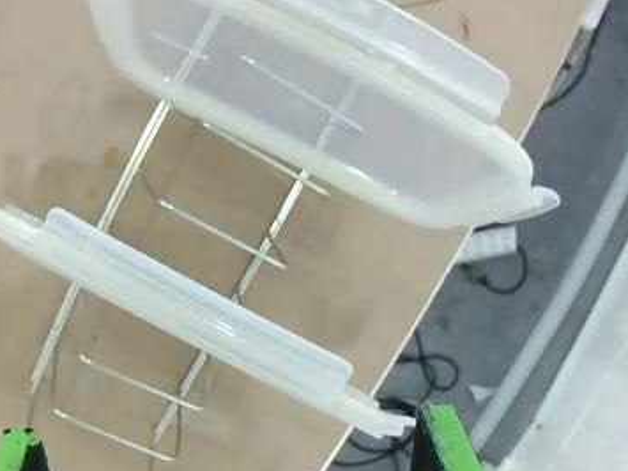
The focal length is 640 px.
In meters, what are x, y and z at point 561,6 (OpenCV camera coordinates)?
(0.173, -0.160, 0.406)

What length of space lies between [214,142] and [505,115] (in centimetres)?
19.1

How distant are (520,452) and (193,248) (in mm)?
1479

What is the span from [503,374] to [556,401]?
0.160 meters

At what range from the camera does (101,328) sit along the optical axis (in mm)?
368

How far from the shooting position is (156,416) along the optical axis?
389mm

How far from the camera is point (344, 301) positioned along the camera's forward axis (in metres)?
0.402

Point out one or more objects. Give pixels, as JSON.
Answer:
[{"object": "wire rack", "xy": [144, 406]}]

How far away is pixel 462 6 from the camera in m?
0.385

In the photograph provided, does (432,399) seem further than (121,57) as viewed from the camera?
Yes

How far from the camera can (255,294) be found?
38.4 centimetres

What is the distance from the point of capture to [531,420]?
1606 mm

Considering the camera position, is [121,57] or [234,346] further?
[121,57]

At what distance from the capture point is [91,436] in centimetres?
38.0

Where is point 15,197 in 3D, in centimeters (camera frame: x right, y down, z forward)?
(-16.9, -2.4, 33.9)

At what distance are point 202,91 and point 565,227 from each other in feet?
4.610

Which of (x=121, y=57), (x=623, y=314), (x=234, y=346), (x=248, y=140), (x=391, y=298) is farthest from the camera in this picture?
(x=623, y=314)

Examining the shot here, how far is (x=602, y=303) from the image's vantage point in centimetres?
154.8
